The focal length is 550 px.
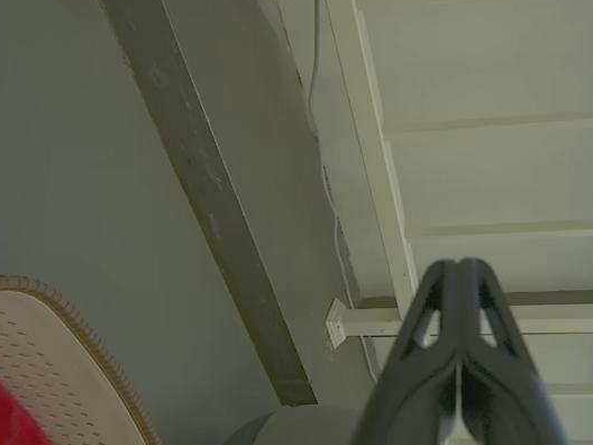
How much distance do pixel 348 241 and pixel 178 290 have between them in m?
0.461

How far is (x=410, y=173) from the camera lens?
1.080 m

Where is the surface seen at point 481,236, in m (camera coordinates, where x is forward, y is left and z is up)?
(0.858, -0.297, -0.021)

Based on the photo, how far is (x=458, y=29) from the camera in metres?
0.906

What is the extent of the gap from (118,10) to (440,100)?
1.777ft

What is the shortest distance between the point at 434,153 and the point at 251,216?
1.344 ft

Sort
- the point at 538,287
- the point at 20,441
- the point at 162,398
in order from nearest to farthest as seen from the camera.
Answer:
the point at 20,441 < the point at 162,398 < the point at 538,287

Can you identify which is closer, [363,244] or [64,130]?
[64,130]

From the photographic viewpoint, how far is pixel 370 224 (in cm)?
112.4

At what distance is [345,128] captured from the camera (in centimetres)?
103.3

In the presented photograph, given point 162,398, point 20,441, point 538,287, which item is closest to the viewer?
point 20,441

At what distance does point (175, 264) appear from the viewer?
0.784m

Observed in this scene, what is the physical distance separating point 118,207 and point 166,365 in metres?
0.210

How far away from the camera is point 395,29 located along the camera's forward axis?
0.943 m

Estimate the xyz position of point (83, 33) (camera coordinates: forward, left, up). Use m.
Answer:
(0.671, 0.225, 0.205)

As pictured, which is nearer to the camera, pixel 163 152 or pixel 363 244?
pixel 163 152

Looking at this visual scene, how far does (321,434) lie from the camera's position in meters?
0.710

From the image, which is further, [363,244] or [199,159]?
[363,244]

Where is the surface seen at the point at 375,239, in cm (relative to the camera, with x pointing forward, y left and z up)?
(113.6, -16.2, -3.5)

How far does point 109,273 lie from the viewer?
2.238 ft

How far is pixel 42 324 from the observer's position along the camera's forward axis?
0.451 meters

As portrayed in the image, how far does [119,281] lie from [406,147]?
0.582 meters

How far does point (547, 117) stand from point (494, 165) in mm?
297
